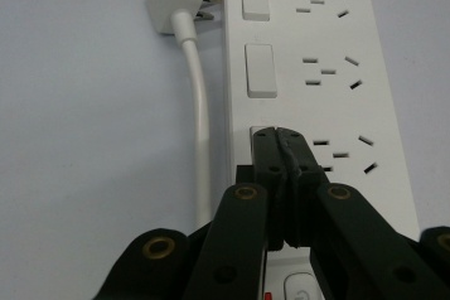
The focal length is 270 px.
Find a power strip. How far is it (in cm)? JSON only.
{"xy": [308, 82], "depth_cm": 13.9}
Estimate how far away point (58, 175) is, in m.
0.132
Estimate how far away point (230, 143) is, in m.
0.126
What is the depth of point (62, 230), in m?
0.126
